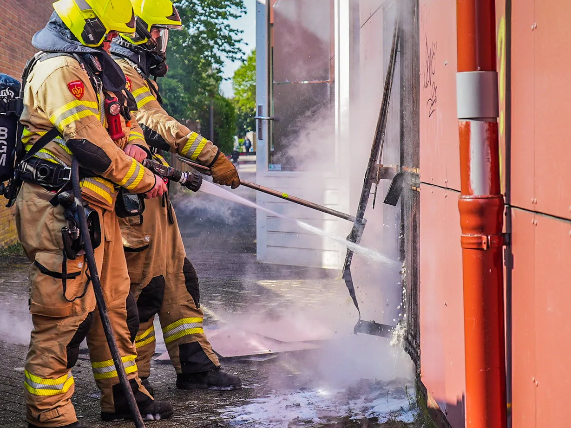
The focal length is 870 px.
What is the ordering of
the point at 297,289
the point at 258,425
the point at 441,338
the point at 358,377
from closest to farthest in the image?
the point at 441,338 → the point at 258,425 → the point at 358,377 → the point at 297,289

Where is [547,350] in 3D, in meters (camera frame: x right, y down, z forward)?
(0.71, 0.37, 2.45)

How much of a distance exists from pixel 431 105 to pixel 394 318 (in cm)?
183

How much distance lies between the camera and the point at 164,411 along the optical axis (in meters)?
4.56

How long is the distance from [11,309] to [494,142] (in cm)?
569

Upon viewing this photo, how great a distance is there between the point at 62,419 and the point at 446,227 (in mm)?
2042

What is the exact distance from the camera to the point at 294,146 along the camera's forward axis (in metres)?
9.79

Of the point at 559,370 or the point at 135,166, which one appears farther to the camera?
the point at 135,166

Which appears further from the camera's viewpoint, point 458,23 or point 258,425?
point 258,425

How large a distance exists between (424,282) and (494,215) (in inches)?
57.1

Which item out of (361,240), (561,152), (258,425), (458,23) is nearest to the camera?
(561,152)

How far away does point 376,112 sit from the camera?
6.28 m

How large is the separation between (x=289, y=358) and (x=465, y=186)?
326 centimetres

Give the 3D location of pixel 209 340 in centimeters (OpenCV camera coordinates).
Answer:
(-56, 93, 634)

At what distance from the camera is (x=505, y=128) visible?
2767 millimetres

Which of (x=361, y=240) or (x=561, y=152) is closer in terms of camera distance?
(x=561, y=152)

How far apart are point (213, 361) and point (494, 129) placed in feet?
9.44

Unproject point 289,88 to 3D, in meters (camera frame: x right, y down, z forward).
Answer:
(0.04, -1.42, 9.79)

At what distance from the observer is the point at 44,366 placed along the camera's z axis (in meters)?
4.10

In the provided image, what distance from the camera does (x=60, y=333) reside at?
4097mm

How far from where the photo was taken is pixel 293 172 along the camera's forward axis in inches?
376

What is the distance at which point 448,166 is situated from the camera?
3.48m

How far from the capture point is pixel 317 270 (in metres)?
9.66
